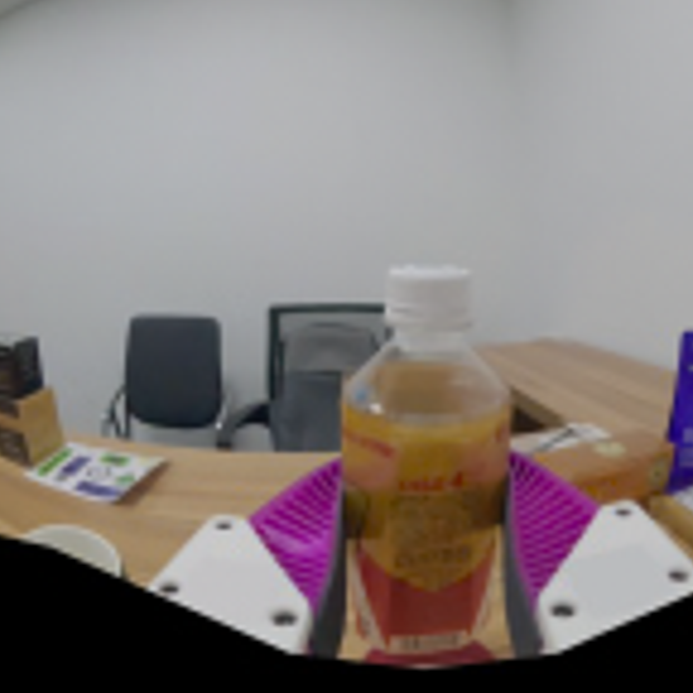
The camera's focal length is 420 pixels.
Operator: How far is the orange-brown box seen at (599, 459) from the spot at pixel (218, 401)? (Unit: cm) Format: JSON
Robot: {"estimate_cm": 126}
Operator: Is distance camera to the orange-brown box seen at (599, 459) smaller than 20 cm? Format: JSON
Robot: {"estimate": false}
Operator: Tell me the distance from the viewpoint to the spot at pixel (372, 243). (Unit: cm) Format: JSON
Robot: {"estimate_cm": 158}
Operator: Please compute the straight-line distance between the spot at pixel (320, 411) and the spot at pixel (483, 329). (Unit: cm) Format: JSON
Robot: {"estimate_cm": 88}
Operator: The spot at pixel (589, 267) — depth? (Unit: cm) Format: JSON
Robot: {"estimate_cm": 121}
Operator: In the actual world, the spot at pixel (589, 267) is how far from the spot at pixel (262, 493)? (Unit: cm) Format: JSON
Robot: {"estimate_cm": 123}
